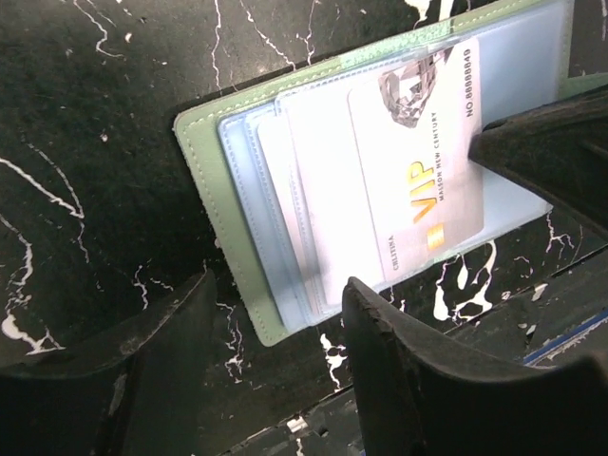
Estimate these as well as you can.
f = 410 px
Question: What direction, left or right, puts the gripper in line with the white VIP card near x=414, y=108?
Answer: right

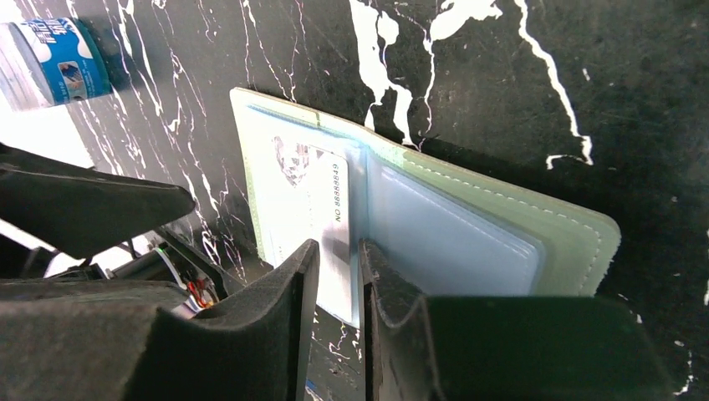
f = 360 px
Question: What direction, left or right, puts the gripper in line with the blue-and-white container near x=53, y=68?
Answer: left

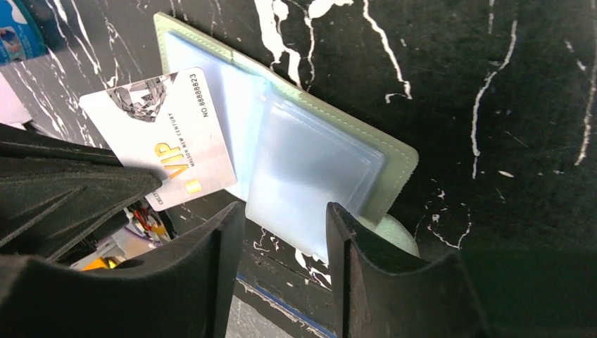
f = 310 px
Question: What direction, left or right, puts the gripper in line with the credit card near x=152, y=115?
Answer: left

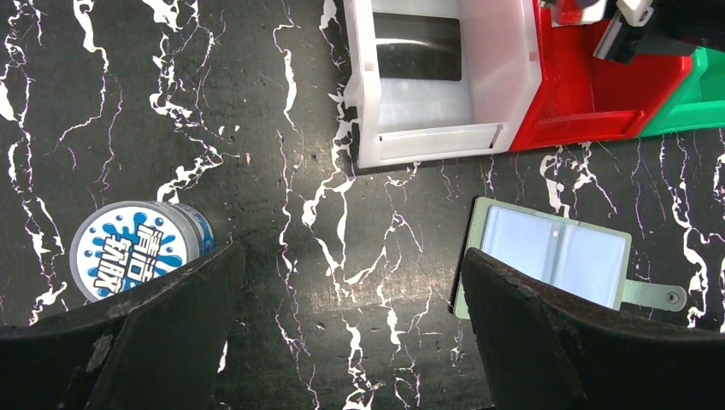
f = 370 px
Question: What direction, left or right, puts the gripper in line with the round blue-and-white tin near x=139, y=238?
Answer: left

